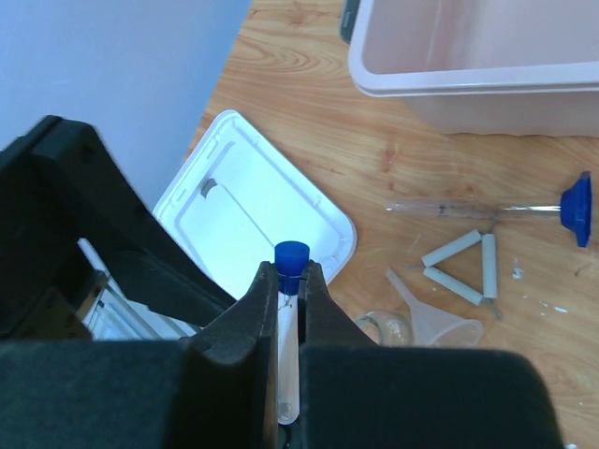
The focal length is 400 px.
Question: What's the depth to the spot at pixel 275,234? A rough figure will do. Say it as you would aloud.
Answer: four hundred eighty-two millimetres

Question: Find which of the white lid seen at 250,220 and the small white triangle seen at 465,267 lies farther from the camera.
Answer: the white lid

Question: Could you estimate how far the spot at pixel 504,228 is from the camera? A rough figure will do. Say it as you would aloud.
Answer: three hundred forty-four millimetres

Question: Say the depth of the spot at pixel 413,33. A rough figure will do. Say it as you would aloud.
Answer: three hundred forty millimetres

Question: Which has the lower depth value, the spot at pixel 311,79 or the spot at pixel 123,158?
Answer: the spot at pixel 311,79

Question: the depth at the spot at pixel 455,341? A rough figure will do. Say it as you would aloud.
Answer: three hundred thirty-four millimetres

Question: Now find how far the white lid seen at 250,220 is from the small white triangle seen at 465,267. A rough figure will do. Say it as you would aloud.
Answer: two hundred sixty-four millimetres

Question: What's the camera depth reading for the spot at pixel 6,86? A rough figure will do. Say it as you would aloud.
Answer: four hundred sixty-six millimetres

